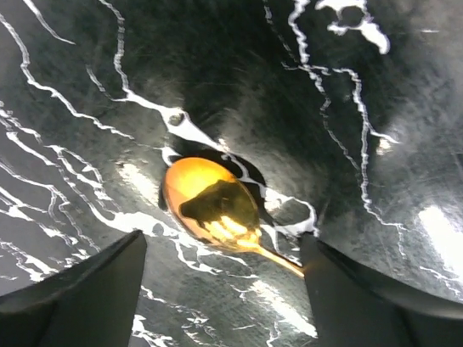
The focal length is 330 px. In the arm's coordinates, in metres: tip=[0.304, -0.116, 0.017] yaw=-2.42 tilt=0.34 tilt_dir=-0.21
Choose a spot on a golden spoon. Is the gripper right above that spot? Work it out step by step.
Golden spoon: at (209, 202)
Where the gripper would land: (219, 241)
Error right in the picture ≈ -0.003 m
Error up in the picture ≈ 0.020 m
Picture right, in the arm's axes = (cos(yaw), sin(yaw)) = (cos(-2.42), sin(-2.42)) = (-0.751, -0.661)
Picture up, in the arm's axes = (-sin(yaw), cos(yaw)) = (0.661, -0.751)
Move = error right · picture right + error up · picture up = -0.003 · (-0.751, -0.661) + 0.020 · (0.661, -0.751) = (0.015, -0.013) m
Goal = tip + move = (0.304, -0.116) + (0.015, -0.013) = (0.319, -0.129) m
Distance to move = √(0.015² + (-0.013)²) = 0.01985 m
Lined up (within 0.02 m)? 0.01985 < 0.02, so yes
